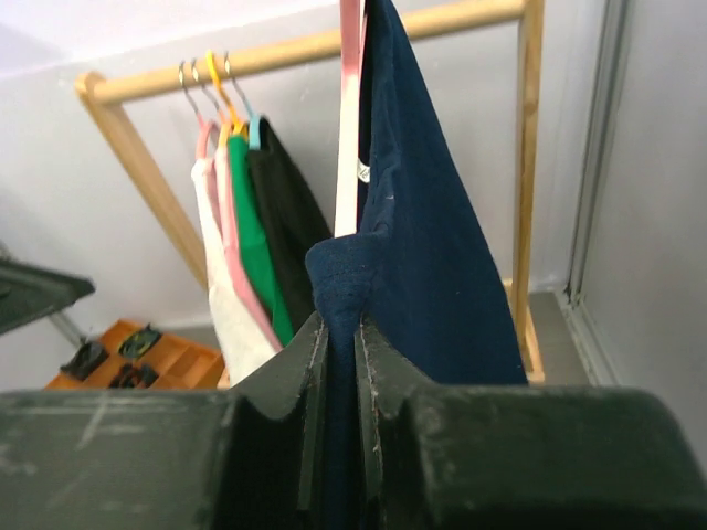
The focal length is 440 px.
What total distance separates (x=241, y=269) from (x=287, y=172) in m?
0.132

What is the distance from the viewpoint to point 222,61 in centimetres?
48.7

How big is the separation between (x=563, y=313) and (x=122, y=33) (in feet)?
2.938

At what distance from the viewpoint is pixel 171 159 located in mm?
786

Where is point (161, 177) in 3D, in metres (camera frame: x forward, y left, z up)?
(0.635, 0.273, 0.137)

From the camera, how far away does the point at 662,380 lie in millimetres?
601

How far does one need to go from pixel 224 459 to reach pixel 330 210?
805 mm

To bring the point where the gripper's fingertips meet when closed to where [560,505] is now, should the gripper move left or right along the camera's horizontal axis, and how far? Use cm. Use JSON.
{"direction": "right", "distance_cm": 1.7}

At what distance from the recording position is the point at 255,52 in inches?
18.87

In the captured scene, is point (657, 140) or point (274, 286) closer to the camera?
point (274, 286)

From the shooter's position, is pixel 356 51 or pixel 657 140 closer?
pixel 356 51

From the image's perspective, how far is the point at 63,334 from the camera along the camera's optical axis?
1078mm

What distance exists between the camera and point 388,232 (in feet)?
0.470

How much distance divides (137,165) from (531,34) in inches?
19.89

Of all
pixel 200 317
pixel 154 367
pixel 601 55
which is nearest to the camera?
pixel 601 55

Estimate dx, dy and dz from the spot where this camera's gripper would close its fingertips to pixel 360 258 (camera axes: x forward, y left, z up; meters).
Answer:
(-0.020, -0.006, 0.021)

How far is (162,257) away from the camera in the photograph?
3.067 feet

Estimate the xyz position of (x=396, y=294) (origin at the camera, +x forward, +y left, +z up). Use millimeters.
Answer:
(161, -18, -9)

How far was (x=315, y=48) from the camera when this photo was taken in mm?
465

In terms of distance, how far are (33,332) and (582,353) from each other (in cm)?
117.7

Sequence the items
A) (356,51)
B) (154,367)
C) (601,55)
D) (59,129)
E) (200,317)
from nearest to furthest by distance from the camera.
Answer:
(356,51)
(601,55)
(59,129)
(154,367)
(200,317)

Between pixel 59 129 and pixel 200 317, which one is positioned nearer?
pixel 59 129

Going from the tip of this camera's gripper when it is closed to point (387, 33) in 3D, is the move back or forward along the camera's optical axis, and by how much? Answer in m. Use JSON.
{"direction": "forward", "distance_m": 0.055}

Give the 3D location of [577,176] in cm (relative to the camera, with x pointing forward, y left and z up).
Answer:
(74.5, -39.8, 16.2)

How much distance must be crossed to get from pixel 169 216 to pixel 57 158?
33.6 centimetres

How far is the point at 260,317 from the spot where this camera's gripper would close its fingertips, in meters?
0.296

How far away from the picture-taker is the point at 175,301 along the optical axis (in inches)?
40.07
